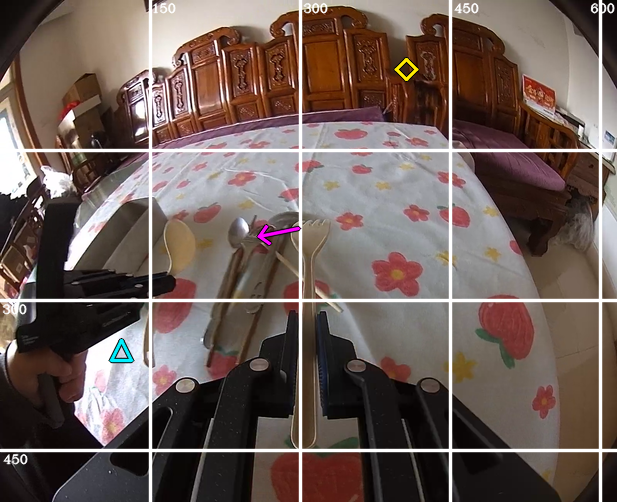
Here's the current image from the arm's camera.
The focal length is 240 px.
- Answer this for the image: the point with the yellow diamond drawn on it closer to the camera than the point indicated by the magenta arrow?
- No.
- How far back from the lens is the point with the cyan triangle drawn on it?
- It's roughly 211 mm from the lens.
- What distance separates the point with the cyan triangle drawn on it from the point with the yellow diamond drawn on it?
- That's roughly 1475 mm.
